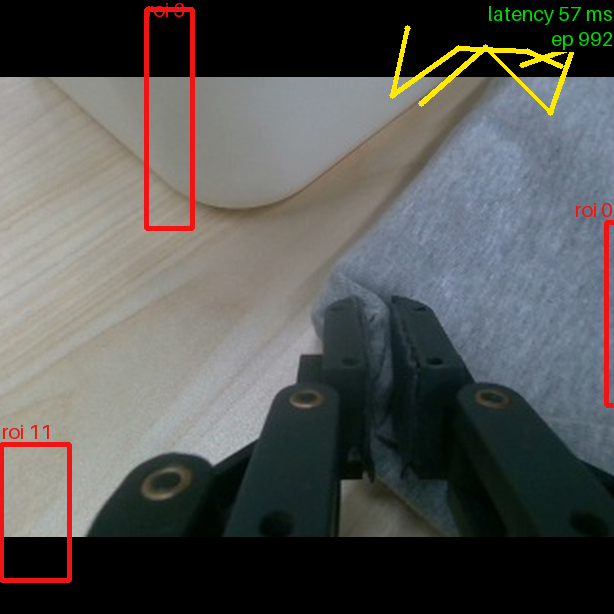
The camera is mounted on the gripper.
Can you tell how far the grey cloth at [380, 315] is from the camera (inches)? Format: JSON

{"estimate_in": 3.9}

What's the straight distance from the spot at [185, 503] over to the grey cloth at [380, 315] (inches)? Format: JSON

{"estimate_in": 2.4}

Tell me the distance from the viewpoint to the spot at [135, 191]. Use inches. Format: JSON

{"estimate_in": 6.1}

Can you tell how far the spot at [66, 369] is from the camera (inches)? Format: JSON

{"estimate_in": 5.0}

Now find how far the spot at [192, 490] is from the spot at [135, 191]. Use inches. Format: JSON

{"estimate_in": 5.0}

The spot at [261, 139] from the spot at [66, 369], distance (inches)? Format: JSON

{"estimate_in": 3.4}

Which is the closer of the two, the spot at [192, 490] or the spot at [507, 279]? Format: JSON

{"estimate": "spot at [192, 490]"}

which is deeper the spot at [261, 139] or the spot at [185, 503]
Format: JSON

{"estimate": "spot at [261, 139]"}

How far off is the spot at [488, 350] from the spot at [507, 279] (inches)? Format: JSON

{"estimate_in": 0.9}

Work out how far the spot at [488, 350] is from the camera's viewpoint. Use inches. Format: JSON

{"estimate_in": 3.7}

